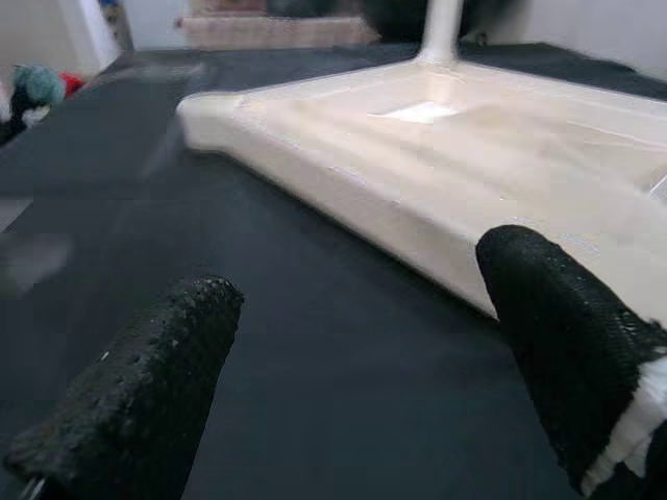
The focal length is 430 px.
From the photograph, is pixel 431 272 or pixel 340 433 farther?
pixel 431 272

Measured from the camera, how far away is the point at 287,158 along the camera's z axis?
0.27 meters

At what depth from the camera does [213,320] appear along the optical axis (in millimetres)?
85

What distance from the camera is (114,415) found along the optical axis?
0.06 meters

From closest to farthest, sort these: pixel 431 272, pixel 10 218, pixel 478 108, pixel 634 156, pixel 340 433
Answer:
1. pixel 340 433
2. pixel 431 272
3. pixel 10 218
4. pixel 634 156
5. pixel 478 108

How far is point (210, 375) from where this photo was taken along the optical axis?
0.266 ft

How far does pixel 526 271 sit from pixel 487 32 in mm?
1106

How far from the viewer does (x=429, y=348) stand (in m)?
0.17

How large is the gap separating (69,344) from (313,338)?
0.337ft

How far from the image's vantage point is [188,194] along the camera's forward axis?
0.915 feet

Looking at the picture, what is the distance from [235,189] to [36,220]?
0.394 ft

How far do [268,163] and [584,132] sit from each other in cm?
26.8

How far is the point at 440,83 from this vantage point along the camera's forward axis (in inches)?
17.67

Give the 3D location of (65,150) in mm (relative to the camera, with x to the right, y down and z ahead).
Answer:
(-223, -81, 340)

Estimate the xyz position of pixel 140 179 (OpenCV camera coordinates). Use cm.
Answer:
(-14.0, -5.0, 29.7)

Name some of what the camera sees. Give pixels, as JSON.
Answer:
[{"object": "white tabletop", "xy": [437, 155]}]

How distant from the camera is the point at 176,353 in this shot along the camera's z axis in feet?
0.23
